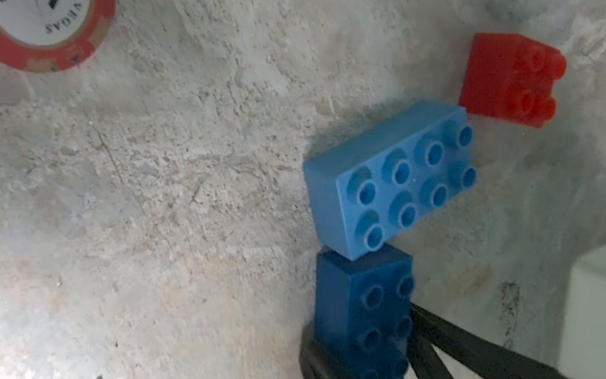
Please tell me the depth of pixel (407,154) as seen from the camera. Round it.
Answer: 19 centimetres.
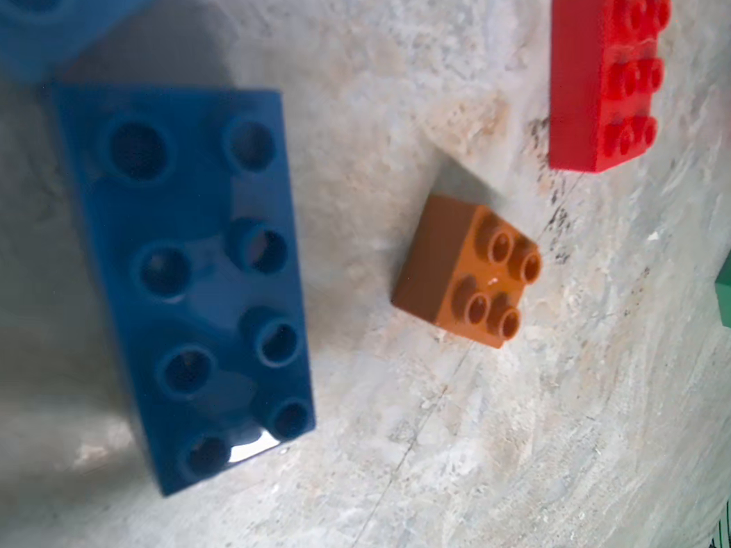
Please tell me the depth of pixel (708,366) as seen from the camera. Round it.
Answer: 34 centimetres.
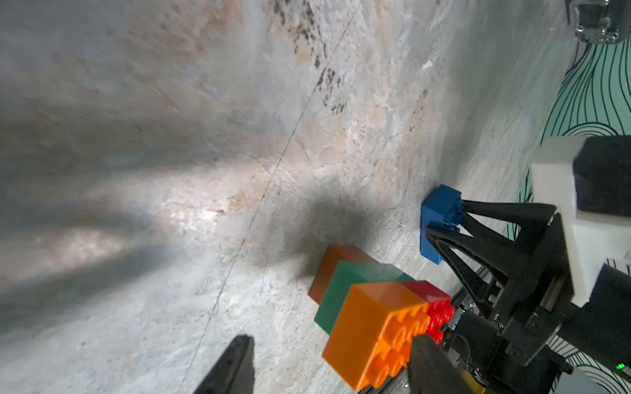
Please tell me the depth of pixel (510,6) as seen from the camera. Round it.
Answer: 24 centimetres.
